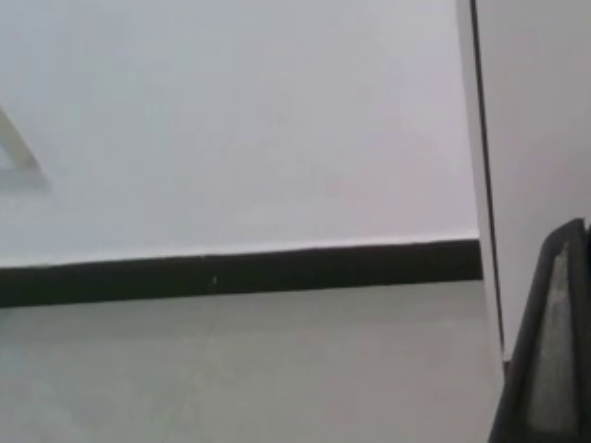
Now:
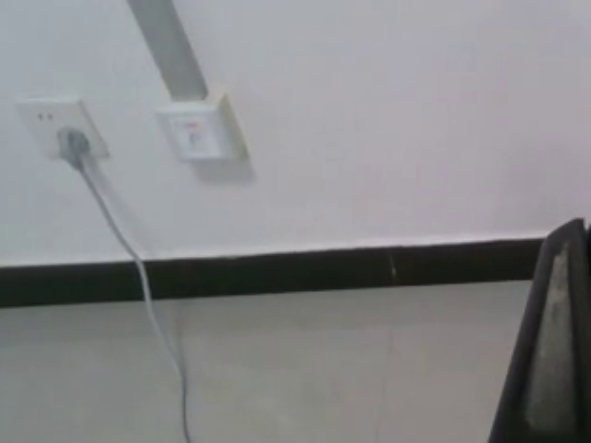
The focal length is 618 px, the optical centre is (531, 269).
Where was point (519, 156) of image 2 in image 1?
[314, 164]
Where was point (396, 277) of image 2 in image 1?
[214, 287]
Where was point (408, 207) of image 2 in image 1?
[212, 216]
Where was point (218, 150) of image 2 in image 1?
out of view
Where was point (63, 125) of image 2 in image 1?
out of view
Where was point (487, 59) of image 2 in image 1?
[257, 67]
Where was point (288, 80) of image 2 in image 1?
[57, 89]
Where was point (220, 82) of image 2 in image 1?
out of view
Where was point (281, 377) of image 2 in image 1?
[78, 389]
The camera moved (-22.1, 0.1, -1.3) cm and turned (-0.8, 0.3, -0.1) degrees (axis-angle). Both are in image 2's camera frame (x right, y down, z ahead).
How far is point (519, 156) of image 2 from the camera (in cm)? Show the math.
Match in image 1: (314, 164)
Lens distortion: small
With the camera's turn undone = (314, 164) rotated by (0.8, -0.3, 0.1) degrees = (310, 155)
Shift in x = 310 - 519 = -209 px
Pixels from centre = 310 - 531 = -221 px
Depth = (focal length × move right - pixels from centre × move ahead) / shift = (618 × (-22.1) - (-221) × (-1.3)) / (-209) = (-13657.8 - 287.3) / (-209) = -13945.1 / (-209) = 66.7 cm
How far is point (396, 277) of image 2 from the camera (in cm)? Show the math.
Match in image 1: (214, 287)
Lens distortion: small
With the camera's turn undone = (214, 287) rotated by (0.8, -0.3, 0.1) degrees = (210, 278)
Shift in x = 210 - 396 = -186 px
Pixels from centre = 210 - 531 = -321 px
Depth = (focal length × move right - pixels from centre × move ahead) / shift = (618 × (-22.1) - (-321) × (-1.3)) / (-186) = (-13657.8 - 417.3) / (-186) = -14075.1 / (-186) = 75.7 cm
